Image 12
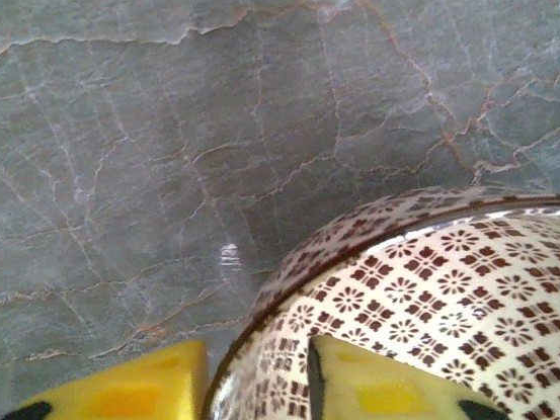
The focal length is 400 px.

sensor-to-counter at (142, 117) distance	4.4 in
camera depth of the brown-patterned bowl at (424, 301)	5.2 in
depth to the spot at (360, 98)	4.5 in
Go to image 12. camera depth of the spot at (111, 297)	5.3 in
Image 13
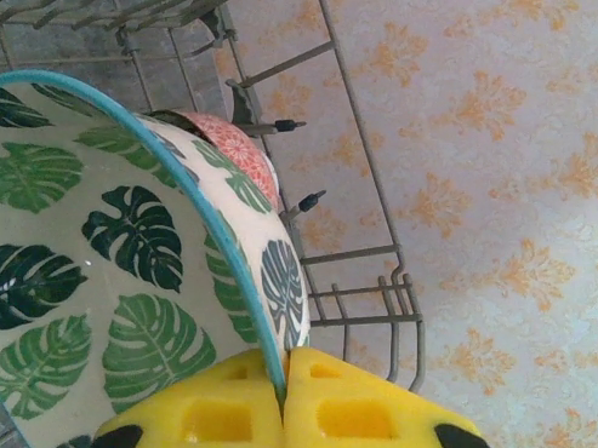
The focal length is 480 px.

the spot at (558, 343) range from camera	15.5 in
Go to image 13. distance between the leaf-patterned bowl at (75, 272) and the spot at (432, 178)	13.2 in
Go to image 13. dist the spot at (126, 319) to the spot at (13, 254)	1.6 in
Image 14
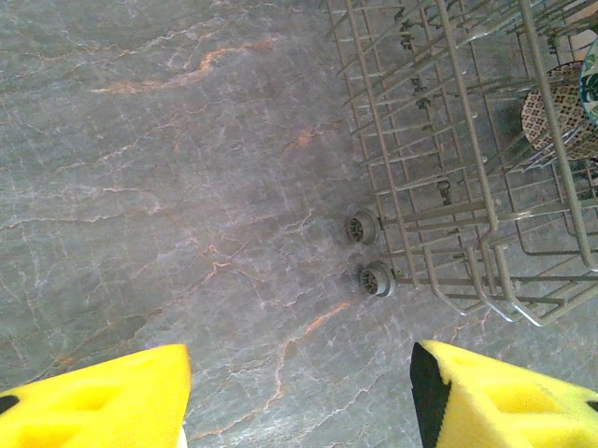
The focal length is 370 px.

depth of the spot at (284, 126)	14.0 in
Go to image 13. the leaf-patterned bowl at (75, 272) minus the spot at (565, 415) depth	-9.6 in
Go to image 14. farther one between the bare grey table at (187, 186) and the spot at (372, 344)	The spot at (372, 344)
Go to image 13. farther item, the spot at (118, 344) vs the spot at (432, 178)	The spot at (432, 178)
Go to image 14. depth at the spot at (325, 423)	13.1 in
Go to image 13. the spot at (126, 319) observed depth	6.2 in
